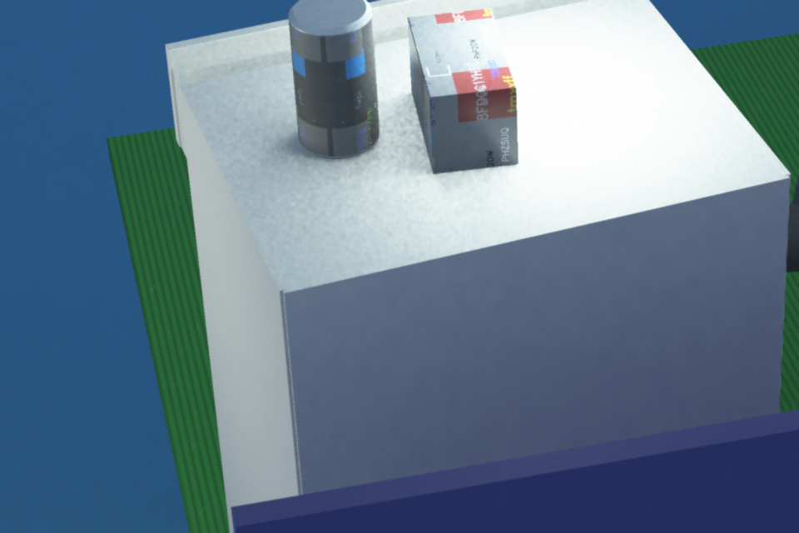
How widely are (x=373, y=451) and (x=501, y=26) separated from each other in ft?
1.357

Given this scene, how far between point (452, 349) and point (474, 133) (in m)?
0.171

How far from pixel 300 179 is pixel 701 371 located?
0.364 metres

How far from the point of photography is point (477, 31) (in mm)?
2114

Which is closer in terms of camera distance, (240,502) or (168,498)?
(240,502)

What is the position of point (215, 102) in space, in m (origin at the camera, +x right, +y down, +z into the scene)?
(-0.154, -0.136, 2.181)

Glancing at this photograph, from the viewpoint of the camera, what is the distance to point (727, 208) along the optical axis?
2049 millimetres

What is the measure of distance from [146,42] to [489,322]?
2.670 metres

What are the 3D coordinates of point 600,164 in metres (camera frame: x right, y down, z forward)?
(0.160, -0.081, 2.079)

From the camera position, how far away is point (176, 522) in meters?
3.580

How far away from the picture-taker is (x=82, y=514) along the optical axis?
11.822ft

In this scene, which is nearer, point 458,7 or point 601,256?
point 601,256

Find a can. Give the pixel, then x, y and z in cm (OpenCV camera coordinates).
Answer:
(334, 77), at (-5.1, -14.9, 205.4)

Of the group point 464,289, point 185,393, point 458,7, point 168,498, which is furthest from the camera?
point 168,498

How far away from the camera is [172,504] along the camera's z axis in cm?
361.1

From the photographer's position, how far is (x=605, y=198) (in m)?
2.041

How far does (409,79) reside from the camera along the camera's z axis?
219.6cm

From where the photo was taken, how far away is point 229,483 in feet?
7.981
